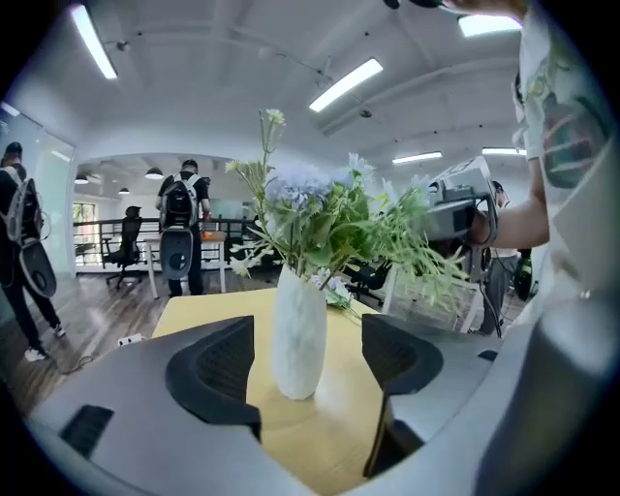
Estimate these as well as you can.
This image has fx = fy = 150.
1. How far does the camera sit from pixel (379,142)?
3.58 m
2. Tell me how far into the scene pixel (238,155) sits, measured from the camera.
2.60 m
3. Hey, which is nearer the camera, pixel (225,146) or pixel (358,135)?
Pixel (225,146)
4. how much deeper in the frame is pixel (204,282) than pixel (196,272)
0.72 m
